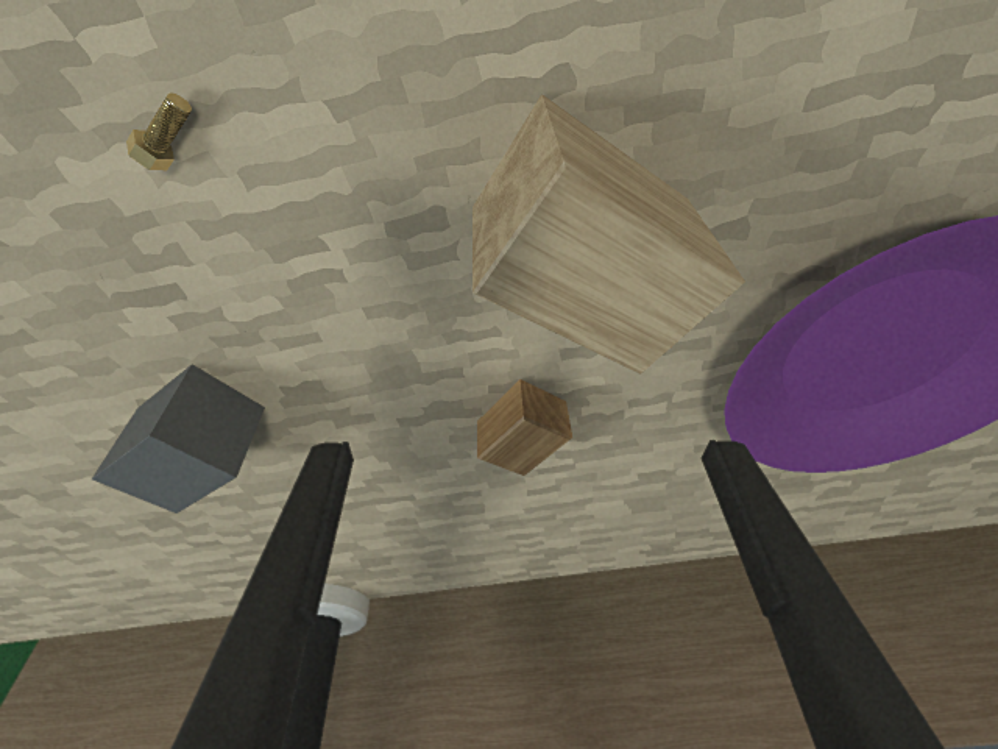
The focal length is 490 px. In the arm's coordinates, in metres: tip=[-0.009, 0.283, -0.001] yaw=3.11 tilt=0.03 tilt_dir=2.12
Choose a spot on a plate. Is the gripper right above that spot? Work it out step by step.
Plate: pixel (878, 359)
Going straight down, the gripper lands at: (511, 267)
Gap right in the picture: about 0.214 m
Gap up in the picture: about -0.099 m
Picture right, in the arm's axes = (cos(yaw), sin(yaw)) = (cos(3.11), sin(3.11)) = (-1.000, 0.032)
Picture up, in the arm's axes = (-sin(yaw), cos(yaw)) = (-0.032, -1.000)
Move = gap right * picture right + gap up * picture up = 0.214 * (-1.000, 0.032) + (-0.099) * (-0.032, -1.000) = (-0.211, 0.106) m
New position = tip + move = (-0.009, 0.283) + (-0.211, 0.106) = (-0.220, 0.389) m
Distance to move = sqrt((-0.211)^2 + 0.106^2) = 0.236 m
Lined up (within 0.02 m)? 0.236 >= 0.02, so no
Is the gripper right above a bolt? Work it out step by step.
Bolt: pixel (159, 134)
Going straight down, the gripper lands at: (511, 267)
Gap right in the picture: about -0.123 m
Gap up in the picture: about 0.020 m
Picture right, in the arm's axes = (cos(yaw), sin(yaw)) = (cos(3.11), sin(3.11)) = (-1.000, 0.032)
Picture up, in the arm's axes = (-sin(yaw), cos(yaw)) = (-0.032, -1.000)
Move = gap right * picture right + gap up * picture up = -0.123 * (-1.000, 0.032) + 0.020 * (-0.032, -1.000) = (0.122, -0.024) m
New position = tip + move = (-0.009, 0.283) + (0.122, -0.024) = (0.113, 0.259) m
Distance to move = sqrt(0.122^2 + (-0.024)^2) = 0.124 m
Lined up (within 0.02 m)? 0.124 >= 0.02, so no
